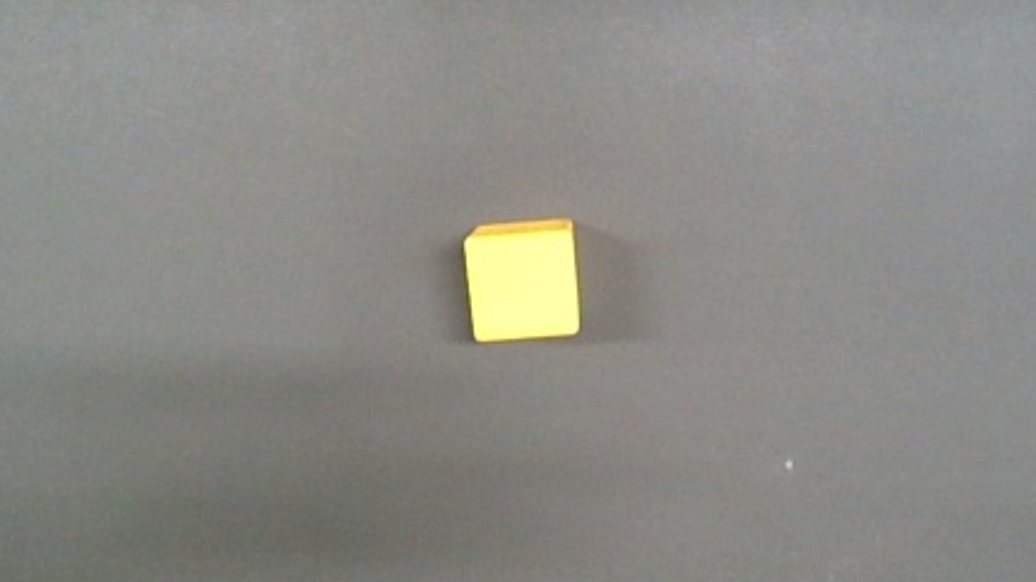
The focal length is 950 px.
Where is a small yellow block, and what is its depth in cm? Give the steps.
Pixel: (521, 268)
Endpoints: (518, 225), (527, 337)
Size in the image = √((527 − 518)² + (337 − 225)²) = 112 px
Real size ≈ 5.3 cm
Distance = focal length × real size ÷ size in the image = 950 × 5.3 ÷ 112 = 45.0 cm
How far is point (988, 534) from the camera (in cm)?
52.3
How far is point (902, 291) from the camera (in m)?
0.49
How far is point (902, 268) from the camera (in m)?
0.49
